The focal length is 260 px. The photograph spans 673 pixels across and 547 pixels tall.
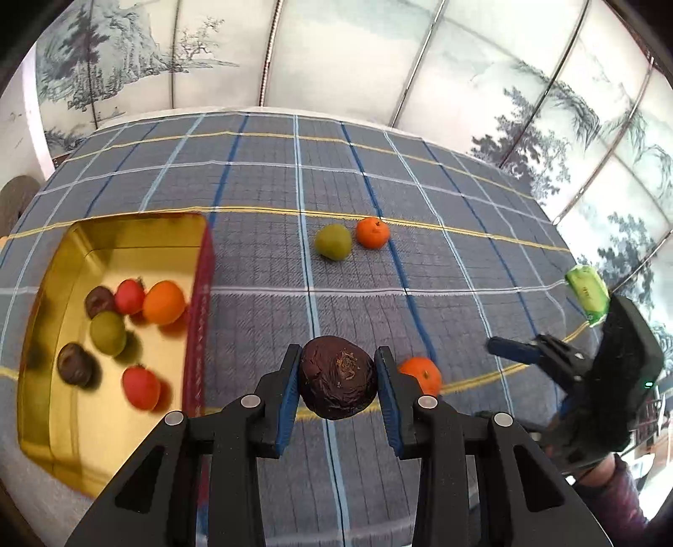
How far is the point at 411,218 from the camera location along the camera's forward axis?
0.346m

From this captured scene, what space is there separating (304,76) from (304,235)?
0.752 meters

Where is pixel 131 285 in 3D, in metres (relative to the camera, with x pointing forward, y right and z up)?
(0.168, -0.174, 0.000)

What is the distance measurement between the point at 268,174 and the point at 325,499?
0.373 meters

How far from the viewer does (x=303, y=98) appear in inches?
28.70

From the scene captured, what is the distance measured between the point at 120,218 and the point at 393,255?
299 mm

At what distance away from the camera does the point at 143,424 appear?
0.448 ft

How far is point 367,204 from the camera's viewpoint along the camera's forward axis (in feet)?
1.112

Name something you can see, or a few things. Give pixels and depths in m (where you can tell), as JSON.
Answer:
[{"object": "gold tray", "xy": [46, 303]}, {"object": "dark wrinkled fruit", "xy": [337, 383], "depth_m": 0.096}]

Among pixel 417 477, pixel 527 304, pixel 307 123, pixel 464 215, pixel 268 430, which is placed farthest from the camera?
pixel 307 123

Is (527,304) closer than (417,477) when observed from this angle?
No

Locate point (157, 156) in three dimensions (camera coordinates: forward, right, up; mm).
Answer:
(308, -295, 211)

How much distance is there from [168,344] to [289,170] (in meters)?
0.281

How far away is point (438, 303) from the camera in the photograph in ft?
0.891

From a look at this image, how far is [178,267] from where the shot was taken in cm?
21.8

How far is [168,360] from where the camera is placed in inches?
6.78

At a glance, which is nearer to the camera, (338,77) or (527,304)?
(527,304)

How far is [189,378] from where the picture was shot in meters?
0.135
